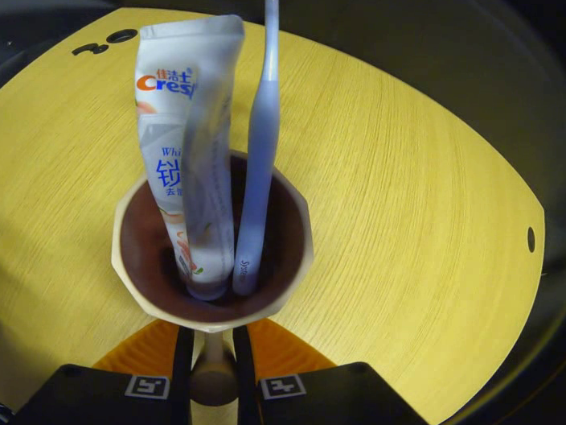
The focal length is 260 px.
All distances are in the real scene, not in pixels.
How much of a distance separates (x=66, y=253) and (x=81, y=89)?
0.832 feet

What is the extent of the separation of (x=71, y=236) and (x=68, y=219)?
2.2 cm

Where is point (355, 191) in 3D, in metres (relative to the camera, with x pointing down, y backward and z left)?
(-0.024, -0.278, -0.082)

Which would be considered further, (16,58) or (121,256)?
(16,58)

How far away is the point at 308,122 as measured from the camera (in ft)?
0.938

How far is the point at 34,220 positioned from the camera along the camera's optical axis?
0.186 meters

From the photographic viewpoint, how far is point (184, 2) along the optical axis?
286 mm

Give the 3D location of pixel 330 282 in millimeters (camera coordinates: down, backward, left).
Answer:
(78, -246, -50)

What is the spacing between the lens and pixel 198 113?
7.0 centimetres

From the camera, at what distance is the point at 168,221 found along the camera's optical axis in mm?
92

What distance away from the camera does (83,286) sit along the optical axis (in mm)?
186

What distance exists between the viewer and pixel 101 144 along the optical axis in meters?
0.227

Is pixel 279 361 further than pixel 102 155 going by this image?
No

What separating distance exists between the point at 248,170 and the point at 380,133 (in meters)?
0.283

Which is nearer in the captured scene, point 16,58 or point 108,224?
point 108,224

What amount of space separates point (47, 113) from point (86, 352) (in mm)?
347

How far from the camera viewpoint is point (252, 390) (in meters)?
0.070

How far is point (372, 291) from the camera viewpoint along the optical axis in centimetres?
25.5

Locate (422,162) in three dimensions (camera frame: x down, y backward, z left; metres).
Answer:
(-0.074, -0.327, -0.206)

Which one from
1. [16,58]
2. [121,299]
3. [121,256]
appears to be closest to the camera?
[121,256]

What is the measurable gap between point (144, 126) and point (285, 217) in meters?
0.069

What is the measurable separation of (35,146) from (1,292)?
222 mm

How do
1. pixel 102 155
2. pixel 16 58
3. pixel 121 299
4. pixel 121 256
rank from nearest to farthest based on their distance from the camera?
pixel 121 256 → pixel 121 299 → pixel 102 155 → pixel 16 58
